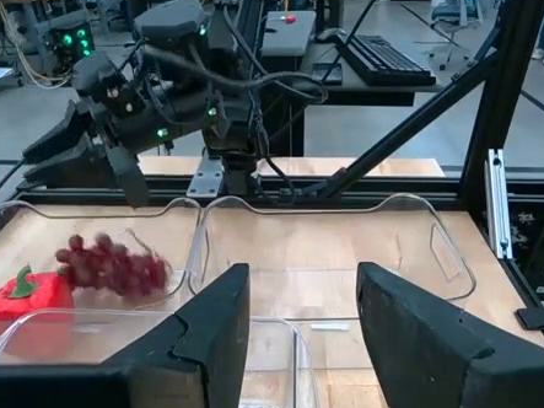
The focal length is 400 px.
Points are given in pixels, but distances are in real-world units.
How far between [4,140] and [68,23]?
228.2 centimetres

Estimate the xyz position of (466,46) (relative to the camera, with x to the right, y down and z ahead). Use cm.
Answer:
(192.2, -156.1, 395.0)

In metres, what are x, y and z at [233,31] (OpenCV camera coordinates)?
(-0.043, -0.196, 0.451)

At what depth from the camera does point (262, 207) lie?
636 mm

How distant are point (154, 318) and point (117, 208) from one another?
344 millimetres

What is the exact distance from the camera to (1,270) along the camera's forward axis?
52.2 cm

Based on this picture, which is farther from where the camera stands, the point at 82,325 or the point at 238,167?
the point at 238,167

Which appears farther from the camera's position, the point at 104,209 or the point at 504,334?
the point at 104,209

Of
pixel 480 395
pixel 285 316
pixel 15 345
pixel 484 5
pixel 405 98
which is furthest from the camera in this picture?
pixel 484 5

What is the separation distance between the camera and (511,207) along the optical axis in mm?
618

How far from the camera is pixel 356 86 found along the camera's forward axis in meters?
0.963

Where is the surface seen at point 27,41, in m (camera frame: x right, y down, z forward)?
(-2.702, -1.797, 4.331)

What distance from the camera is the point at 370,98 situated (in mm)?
969

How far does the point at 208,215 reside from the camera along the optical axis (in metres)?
0.618

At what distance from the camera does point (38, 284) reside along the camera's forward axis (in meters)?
0.393

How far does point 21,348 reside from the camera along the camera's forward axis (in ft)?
1.149

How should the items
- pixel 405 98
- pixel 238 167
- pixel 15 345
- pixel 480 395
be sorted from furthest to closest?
pixel 405 98
pixel 238 167
pixel 15 345
pixel 480 395

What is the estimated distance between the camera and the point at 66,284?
16.42 inches

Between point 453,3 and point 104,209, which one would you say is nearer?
point 104,209

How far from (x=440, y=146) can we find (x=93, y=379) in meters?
2.821

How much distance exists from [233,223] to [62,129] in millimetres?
282

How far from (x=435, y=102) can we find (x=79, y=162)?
45.0 cm
